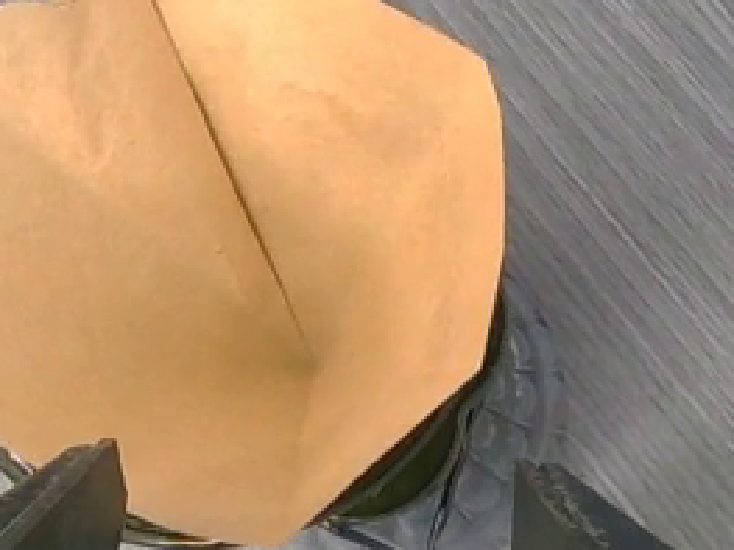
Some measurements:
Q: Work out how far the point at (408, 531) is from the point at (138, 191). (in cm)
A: That's roughly 10.8 cm.
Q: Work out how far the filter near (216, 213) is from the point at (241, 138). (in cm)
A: That's roughly 1.4 cm.
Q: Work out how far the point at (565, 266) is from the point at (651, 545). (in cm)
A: That's roughly 24.9 cm.
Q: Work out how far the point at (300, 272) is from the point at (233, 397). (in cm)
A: That's roughly 2.6 cm.
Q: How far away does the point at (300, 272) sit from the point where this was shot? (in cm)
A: 19.8 cm or so.
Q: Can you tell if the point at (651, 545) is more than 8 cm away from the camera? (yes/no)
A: yes
